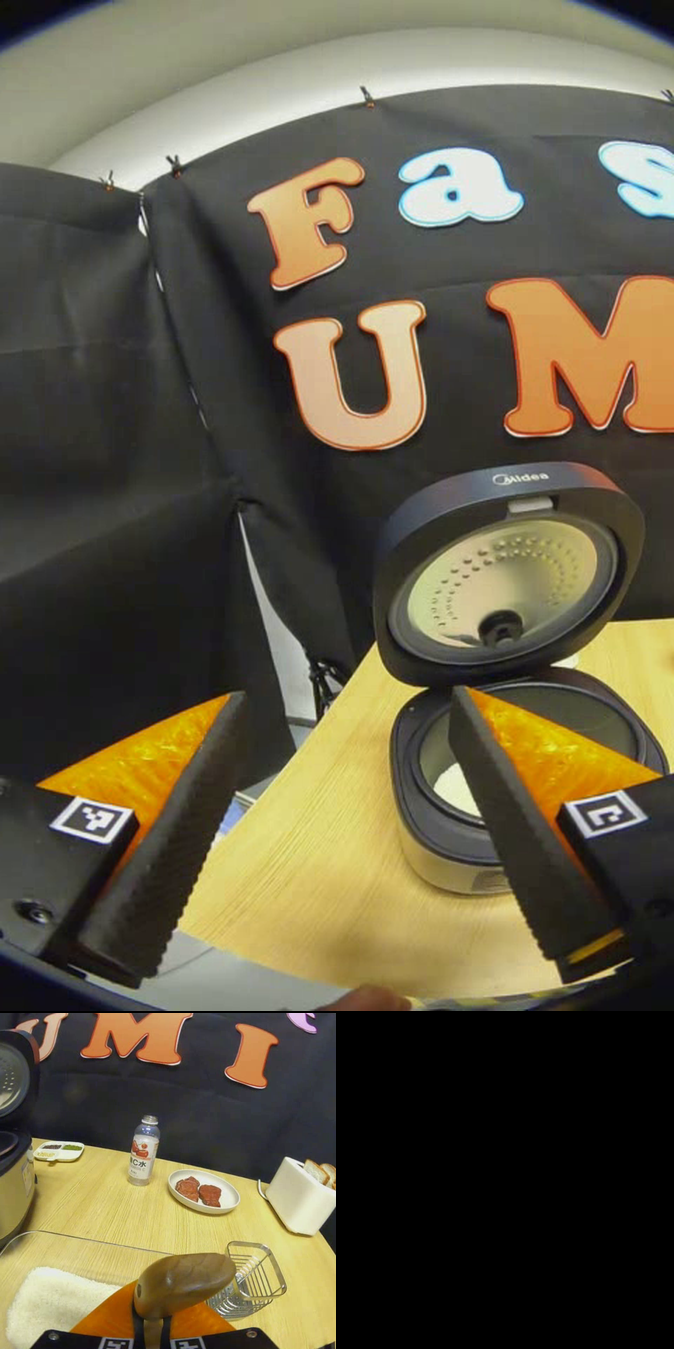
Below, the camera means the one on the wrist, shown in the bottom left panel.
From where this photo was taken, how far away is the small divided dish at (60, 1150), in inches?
Depth: 25 inches.

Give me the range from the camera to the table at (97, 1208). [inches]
About 16 inches.

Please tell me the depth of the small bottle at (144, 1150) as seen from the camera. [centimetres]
Estimated at 48 centimetres.

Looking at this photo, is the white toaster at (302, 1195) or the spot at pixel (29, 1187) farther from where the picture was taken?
The white toaster at (302, 1195) is the farther one.

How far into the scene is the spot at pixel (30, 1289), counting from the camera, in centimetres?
17 centimetres, roughly.

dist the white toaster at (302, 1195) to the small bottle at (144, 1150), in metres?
I get 0.41 metres.

